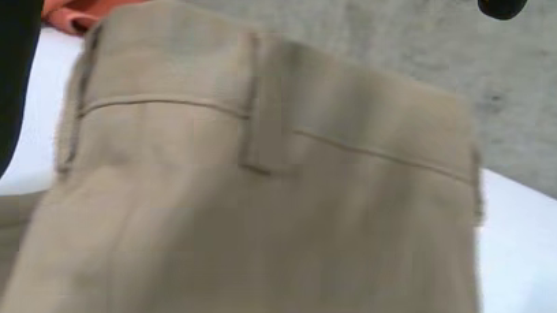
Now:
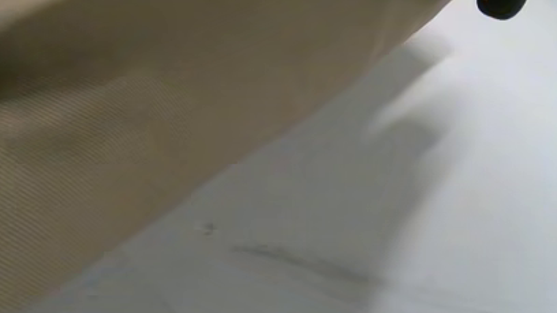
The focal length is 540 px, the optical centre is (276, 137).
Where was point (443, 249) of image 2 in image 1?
out of view
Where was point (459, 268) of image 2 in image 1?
out of view
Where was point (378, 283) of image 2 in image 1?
out of view
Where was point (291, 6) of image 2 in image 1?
out of view
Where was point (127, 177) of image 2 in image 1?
out of view
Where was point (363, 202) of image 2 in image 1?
out of view
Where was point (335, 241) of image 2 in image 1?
out of view
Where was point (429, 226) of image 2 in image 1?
out of view
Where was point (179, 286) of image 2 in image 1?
out of view
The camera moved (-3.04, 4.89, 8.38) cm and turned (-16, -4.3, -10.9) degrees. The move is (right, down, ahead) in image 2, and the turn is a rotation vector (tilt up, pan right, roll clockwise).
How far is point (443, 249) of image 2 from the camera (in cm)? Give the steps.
Match in image 1: out of view, so can't triangulate
Depth by eye ≈ 16.0 cm
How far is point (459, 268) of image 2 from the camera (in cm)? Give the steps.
Match in image 1: out of view, so can't triangulate
Depth by eye ≈ 15.7 cm
